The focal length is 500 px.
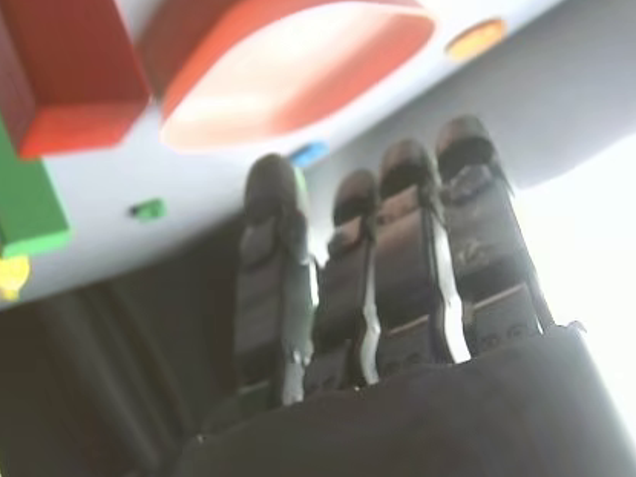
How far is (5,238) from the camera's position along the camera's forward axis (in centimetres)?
22.4

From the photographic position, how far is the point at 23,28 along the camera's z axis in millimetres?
126

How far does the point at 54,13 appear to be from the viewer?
0.131m

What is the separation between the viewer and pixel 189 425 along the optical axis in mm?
781

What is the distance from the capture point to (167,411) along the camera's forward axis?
2.570 ft

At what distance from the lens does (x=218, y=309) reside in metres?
0.865

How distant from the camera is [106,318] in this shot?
2.666 ft

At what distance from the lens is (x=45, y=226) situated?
0.779 feet

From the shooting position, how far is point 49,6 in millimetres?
131

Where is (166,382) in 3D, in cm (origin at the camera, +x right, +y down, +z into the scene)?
(-24.9, 23.5, 80.0)
